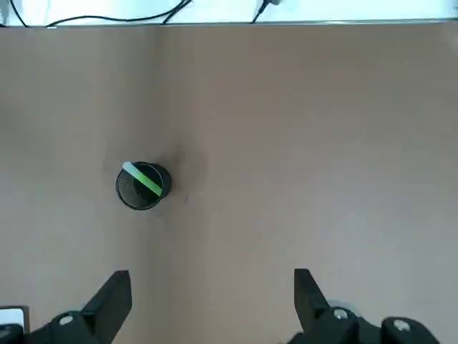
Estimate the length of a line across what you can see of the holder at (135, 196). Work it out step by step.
Actual span ≈ 10.6 cm
Opposite edges: (116, 185), (170, 185)
Span in the image = 170 - 116 = 54 px
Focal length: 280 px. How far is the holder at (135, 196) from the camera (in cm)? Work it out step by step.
Depth = focal length · actual span / span in the image = 280 · 10.6 / 54 = 55.0 cm
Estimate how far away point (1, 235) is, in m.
0.605
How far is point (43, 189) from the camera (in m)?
0.605
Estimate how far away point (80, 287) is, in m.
0.609
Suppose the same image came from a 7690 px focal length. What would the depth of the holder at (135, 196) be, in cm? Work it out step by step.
Depth = focal length · actual span / span in the image = 7690 · 10.6 / 54 = 1509.5 cm
